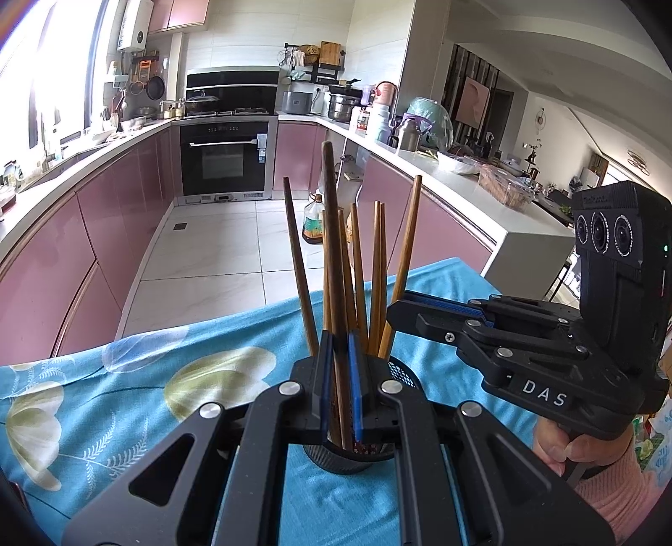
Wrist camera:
**Question:** What's the 3D distance point 264,158 to point 172,304?
**Answer:** That's roughly 145.0 cm.

**Question:** Point 486,255 to point 280,128, how far?
**Answer:** Estimated: 193.4 cm.

**Question:** Could you check which is nearer to the camera, point 264,158 or point 486,255?
**Answer:** The closer one is point 486,255.

**Question:** Which is nearer to us in this shot, point 345,344 or point 280,128?
**Answer:** I'd say point 345,344.

